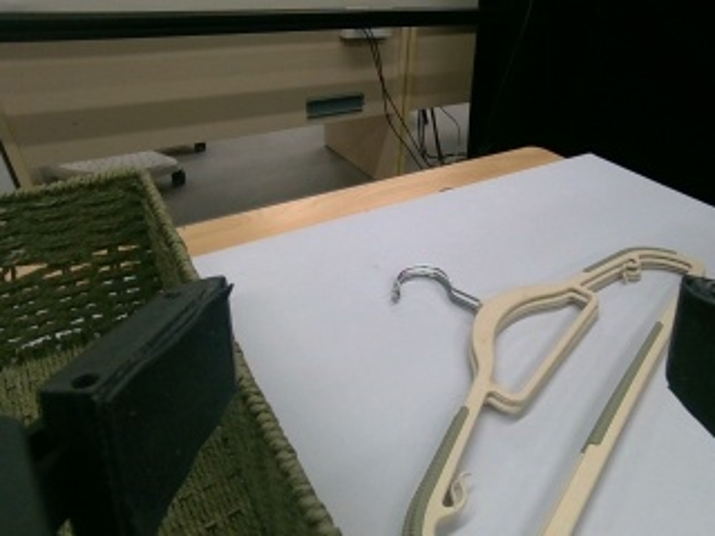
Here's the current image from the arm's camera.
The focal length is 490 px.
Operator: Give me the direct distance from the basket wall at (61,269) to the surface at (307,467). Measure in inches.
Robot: 8.1 inches.
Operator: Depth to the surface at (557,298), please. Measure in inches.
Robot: 16.0 inches.
